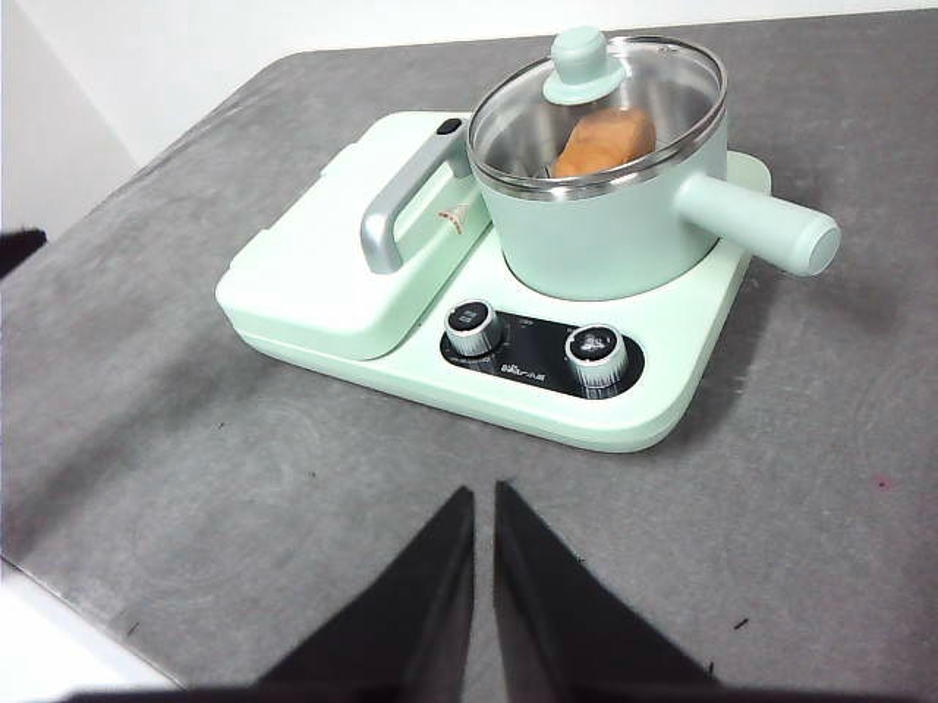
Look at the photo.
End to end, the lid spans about 15.5 centimetres.
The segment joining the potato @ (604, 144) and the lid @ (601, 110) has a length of 3.0 centimetres.
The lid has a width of 9.3 centimetres.
